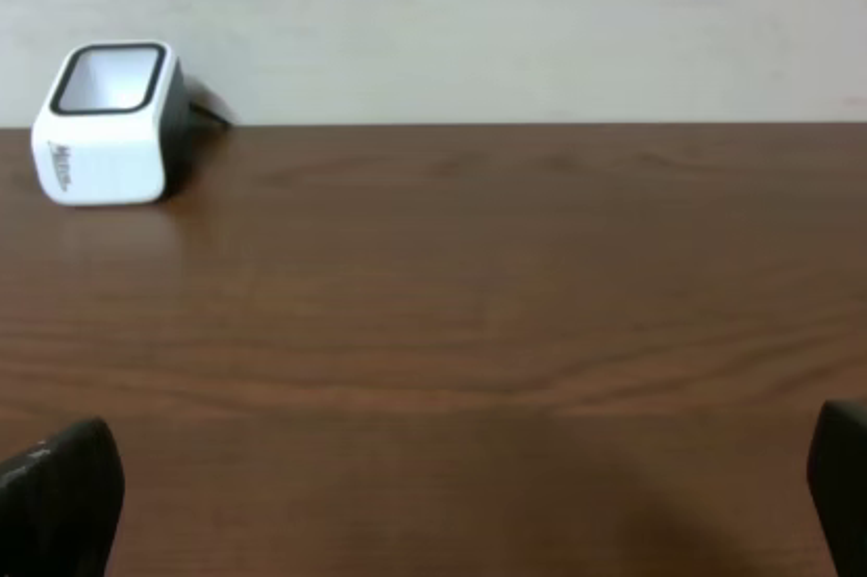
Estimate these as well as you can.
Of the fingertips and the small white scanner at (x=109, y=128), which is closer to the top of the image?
the small white scanner at (x=109, y=128)
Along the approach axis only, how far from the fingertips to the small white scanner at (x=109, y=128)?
roughly 0.374 m
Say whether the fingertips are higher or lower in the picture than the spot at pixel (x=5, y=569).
higher
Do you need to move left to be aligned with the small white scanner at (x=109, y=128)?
yes
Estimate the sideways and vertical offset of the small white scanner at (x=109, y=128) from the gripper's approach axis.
left: 0.237 m, down: 0.057 m
